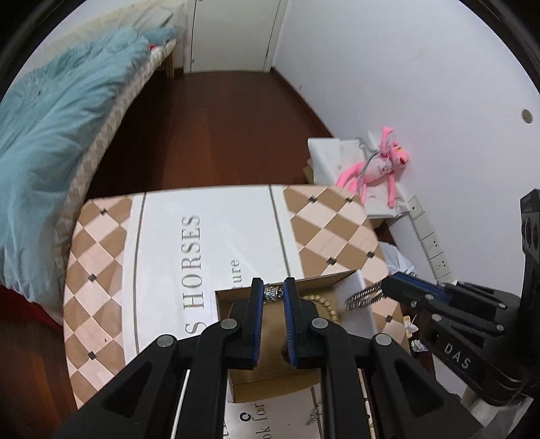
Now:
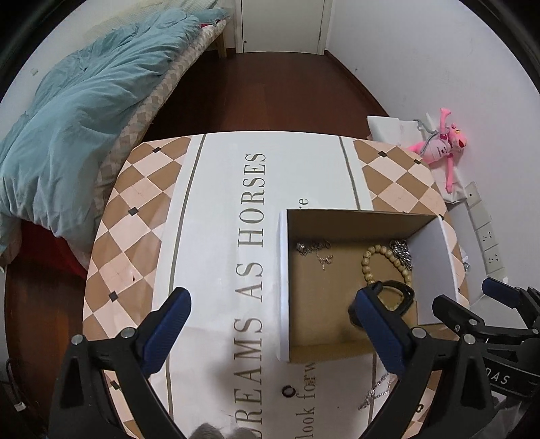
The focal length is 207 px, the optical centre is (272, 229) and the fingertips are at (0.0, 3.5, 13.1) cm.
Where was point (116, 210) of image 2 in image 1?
[77, 276]
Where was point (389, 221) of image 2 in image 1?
[307, 282]
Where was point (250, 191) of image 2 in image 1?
[188, 257]
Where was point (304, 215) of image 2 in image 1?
[230, 292]
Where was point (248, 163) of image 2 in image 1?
[185, 228]
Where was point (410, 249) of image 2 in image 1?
[335, 293]
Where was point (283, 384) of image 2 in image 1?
[240, 412]
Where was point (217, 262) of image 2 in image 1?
[169, 323]
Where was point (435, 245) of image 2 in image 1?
[355, 294]
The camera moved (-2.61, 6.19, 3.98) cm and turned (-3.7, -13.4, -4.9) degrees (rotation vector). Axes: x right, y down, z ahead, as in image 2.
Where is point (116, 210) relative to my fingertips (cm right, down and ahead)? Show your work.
Match in image 1: (77, 276)
Lens distortion: too large to triangulate
Depth ≈ 24.0 cm
Right of the camera ≈ -22.9 cm
Down from the camera ≈ -2.7 cm
Offset = (right, down, depth) − fingertips = (-22.9, -2.7, 24.0) − (0.0, 3.5, 13.1) = (-22.9, -6.2, 10.9) cm
Between the fingers? no
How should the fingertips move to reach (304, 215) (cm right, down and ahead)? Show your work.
Match in image 1: (230, 292)
Lens distortion: small
Without the rotation = (230, 292) rotated by (3.7, 13.4, 4.9) degrees = (275, 275)
Disparity in y = 275 − 215 = 60 px
Pixels from centre = 275 − 229 = 46 px
Depth = (focal length × move down − pixels from centre × move ahead) ÷ disparity = (207 × 6.19 − 46 × 3.98) ÷ 60 = (1281.33 − 183.08) ÷ 60 = 1098.25 ÷ 60 = 18.3 cm
Right of the camera = (x − centre x) × depth ÷ focal length = (304 − 272) × 18.3 ÷ 207 = 2.8 cm
Down from the camera = (y − centre y) × depth ÷ focal length = (215 − 229) × 18.3 ÷ 207 = -1.2 cm
Offset = (right, down, depth) − fingertips = (2.8, -1.2, 18.3) − (0.0, 3.5, 13.1) = (2.8, -4.7, 5.2) cm
Between the fingers? no
